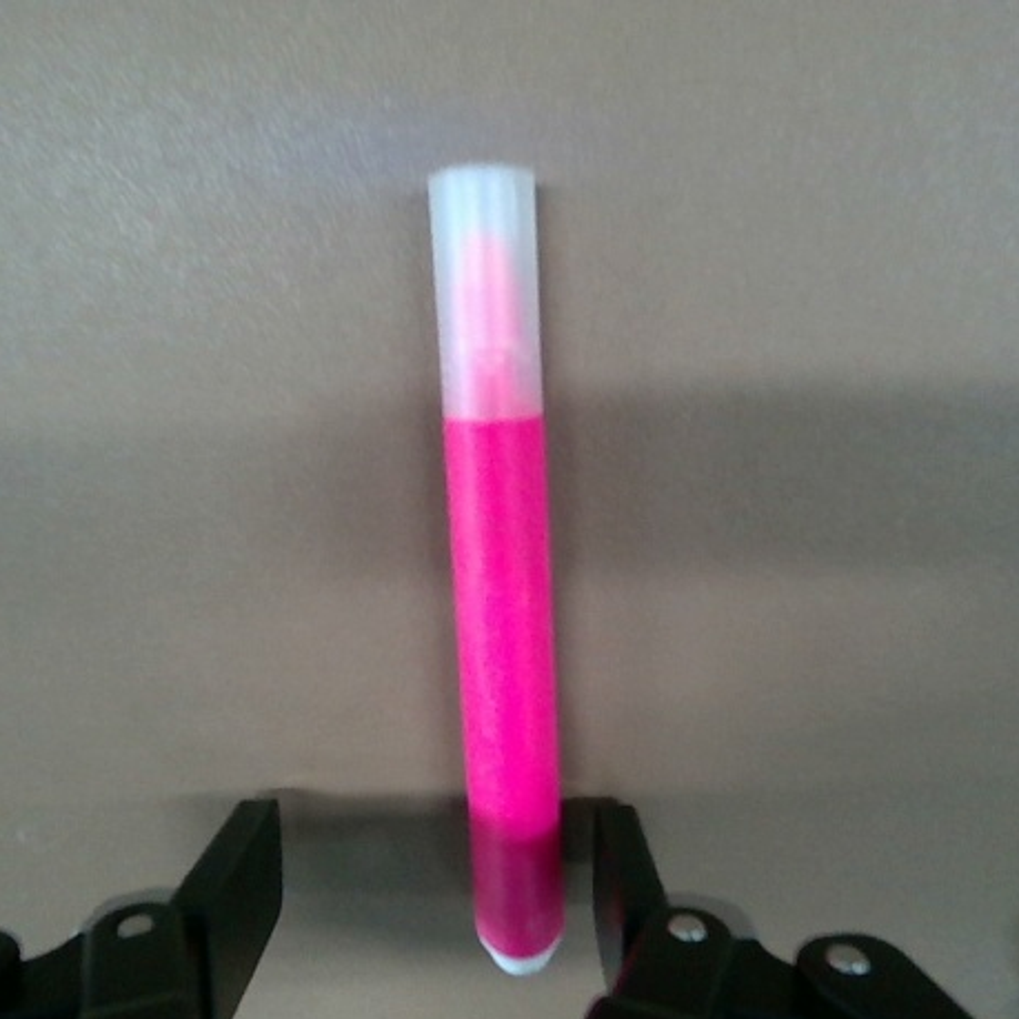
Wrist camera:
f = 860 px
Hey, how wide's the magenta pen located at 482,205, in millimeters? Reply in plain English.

The real width of the magenta pen located at 482,205 is roughly 15 mm.

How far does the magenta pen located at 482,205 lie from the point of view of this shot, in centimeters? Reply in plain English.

Along the camera's viewing axis, the magenta pen located at 482,205 is 11.9 cm out.

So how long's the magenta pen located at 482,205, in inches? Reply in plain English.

Along its longest axis, the magenta pen located at 482,205 measures 5.2 in.

